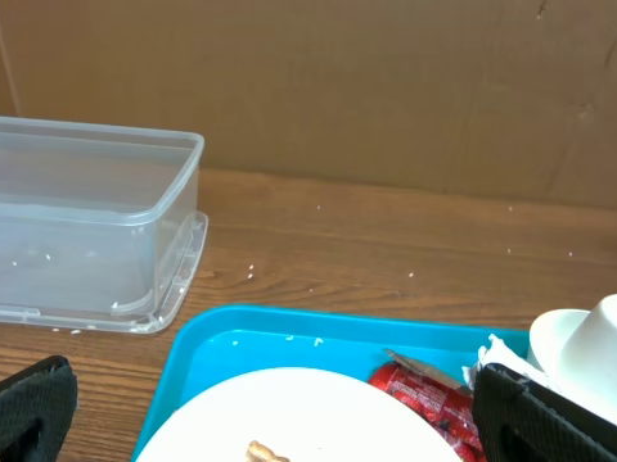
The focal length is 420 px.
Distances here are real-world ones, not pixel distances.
The distance of pixel [298, 198] from pixel [482, 209] is about 0.252 m.
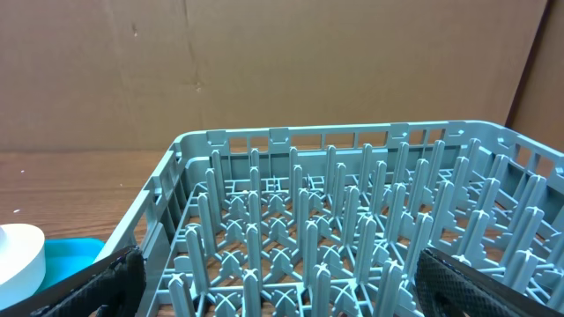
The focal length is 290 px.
The distance of pixel [424, 296] from pixel [476, 15] is about 0.597 m.
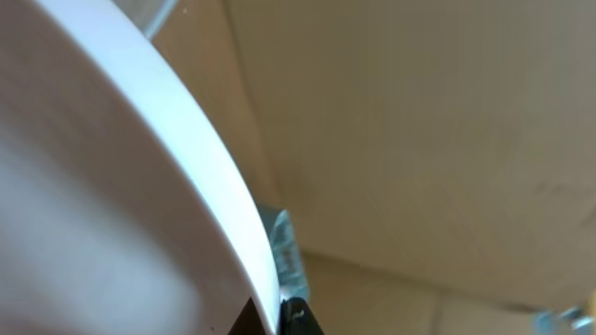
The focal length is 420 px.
The distance of pixel [551, 288] from pixel [405, 173] is about 0.523 m.
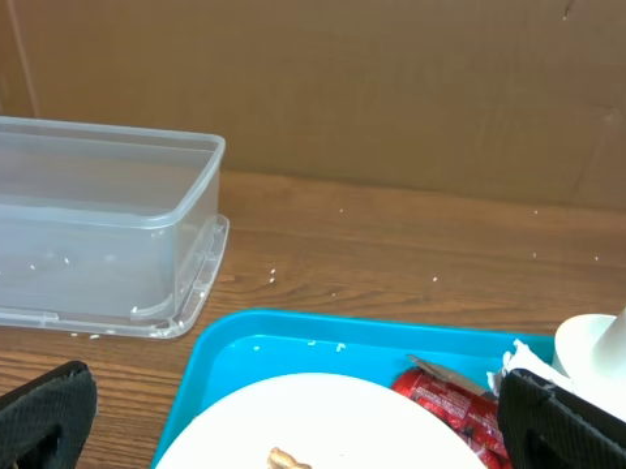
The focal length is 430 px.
The distance of pixel [74, 175] from pixel [500, 215] is about 0.518 m.
